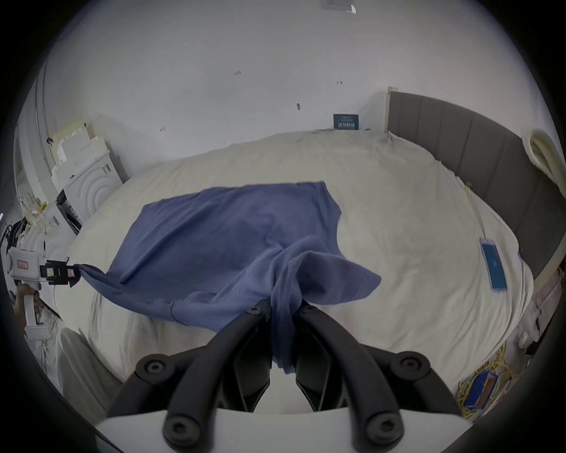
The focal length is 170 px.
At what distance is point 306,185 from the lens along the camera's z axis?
42.3 cm

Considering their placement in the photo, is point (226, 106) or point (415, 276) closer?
point (415, 276)

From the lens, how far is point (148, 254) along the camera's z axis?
32.2cm

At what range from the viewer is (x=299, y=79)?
0.74m

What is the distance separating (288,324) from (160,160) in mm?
1505

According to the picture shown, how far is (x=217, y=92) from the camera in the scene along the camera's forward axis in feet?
2.52

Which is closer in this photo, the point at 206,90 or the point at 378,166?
the point at 378,166

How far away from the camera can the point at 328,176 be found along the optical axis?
1.574 ft

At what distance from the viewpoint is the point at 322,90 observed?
2.579ft

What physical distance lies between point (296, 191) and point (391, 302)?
1.055 feet

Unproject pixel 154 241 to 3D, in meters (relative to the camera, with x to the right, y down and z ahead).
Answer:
(-0.352, 0.038, 0.367)

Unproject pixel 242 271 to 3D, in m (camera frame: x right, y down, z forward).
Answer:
(-0.074, 0.080, 0.288)

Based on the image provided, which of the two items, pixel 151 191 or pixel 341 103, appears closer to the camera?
pixel 151 191

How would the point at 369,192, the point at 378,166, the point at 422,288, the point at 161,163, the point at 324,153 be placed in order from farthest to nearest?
1. the point at 161,163
2. the point at 324,153
3. the point at 378,166
4. the point at 369,192
5. the point at 422,288

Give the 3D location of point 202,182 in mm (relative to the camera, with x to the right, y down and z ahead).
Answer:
(-307, -171, 578)

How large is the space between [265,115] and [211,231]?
0.89m

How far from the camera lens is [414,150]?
0.54 metres

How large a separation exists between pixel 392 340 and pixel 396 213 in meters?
0.28

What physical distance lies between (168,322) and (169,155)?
1271mm

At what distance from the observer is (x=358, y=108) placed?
0.85 metres

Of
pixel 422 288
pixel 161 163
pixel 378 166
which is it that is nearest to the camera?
pixel 422 288

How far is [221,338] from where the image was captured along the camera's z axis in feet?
0.20

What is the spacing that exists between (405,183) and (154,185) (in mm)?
1073
